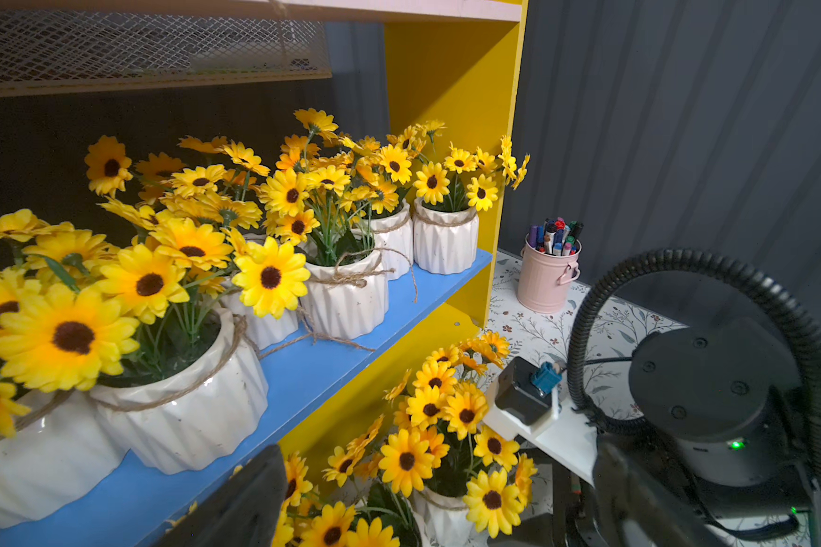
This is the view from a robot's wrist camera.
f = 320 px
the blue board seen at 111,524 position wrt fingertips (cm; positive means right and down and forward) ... [-21, 13, 5]
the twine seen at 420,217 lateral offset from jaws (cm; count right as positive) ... -2
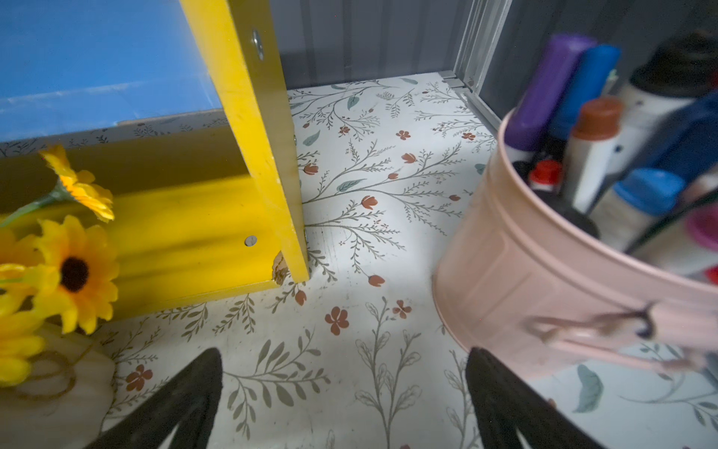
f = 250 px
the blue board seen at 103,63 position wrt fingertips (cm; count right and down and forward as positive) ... [-8, -9, 3]
